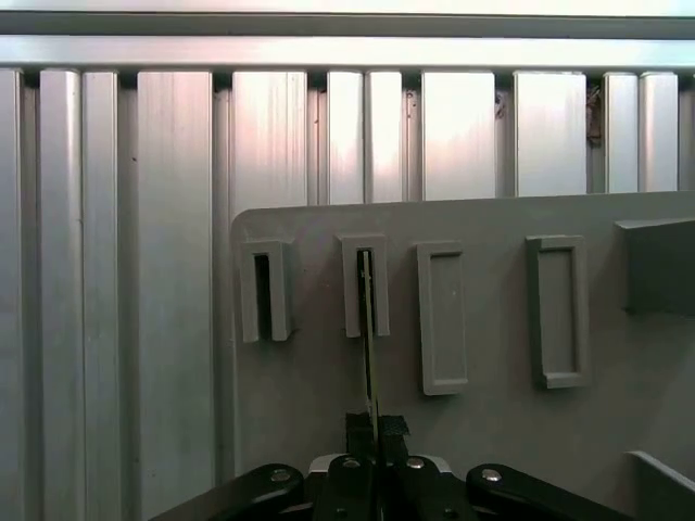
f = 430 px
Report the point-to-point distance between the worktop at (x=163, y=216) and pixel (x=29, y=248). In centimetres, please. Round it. 6 cm
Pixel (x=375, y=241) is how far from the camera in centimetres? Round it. 15 cm
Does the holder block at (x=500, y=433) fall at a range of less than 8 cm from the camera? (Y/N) N
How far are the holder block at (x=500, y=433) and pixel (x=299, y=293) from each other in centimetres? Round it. 10 cm
